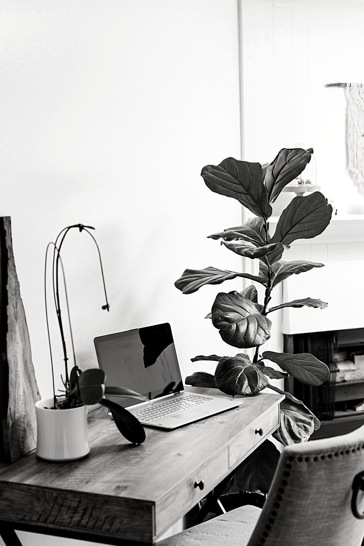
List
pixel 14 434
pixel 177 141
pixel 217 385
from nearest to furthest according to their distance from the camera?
pixel 14 434 < pixel 217 385 < pixel 177 141

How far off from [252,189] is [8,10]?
1.01 metres

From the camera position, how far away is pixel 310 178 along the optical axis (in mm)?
3157

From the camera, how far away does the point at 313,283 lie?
3.14 metres

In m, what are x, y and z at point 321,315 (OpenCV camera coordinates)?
(0.77, 0.23, 3.17)

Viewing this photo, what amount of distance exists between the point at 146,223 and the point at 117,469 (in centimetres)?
111

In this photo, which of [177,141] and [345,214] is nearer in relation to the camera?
[177,141]

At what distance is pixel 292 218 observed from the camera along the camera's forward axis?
6.95 ft

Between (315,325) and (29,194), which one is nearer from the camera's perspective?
(29,194)

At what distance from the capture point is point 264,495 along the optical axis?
7.65ft

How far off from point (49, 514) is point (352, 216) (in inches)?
96.4

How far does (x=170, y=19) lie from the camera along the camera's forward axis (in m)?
2.33

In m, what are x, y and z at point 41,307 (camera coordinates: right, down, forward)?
(-0.40, 0.10, 1.64)

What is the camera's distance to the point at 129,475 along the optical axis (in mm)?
1227

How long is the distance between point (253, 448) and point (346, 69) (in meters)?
2.40

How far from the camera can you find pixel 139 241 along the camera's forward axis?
2.14 m

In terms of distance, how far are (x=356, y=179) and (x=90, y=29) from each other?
1950 millimetres

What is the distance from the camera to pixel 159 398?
1.89m

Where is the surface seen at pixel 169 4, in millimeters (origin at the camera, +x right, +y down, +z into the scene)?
(-52, -1084, 2324)

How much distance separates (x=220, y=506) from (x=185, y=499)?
3.55 ft

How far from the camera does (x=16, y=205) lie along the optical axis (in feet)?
5.02

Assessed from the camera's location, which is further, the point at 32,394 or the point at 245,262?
the point at 245,262

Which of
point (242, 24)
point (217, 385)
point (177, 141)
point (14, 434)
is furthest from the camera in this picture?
point (242, 24)
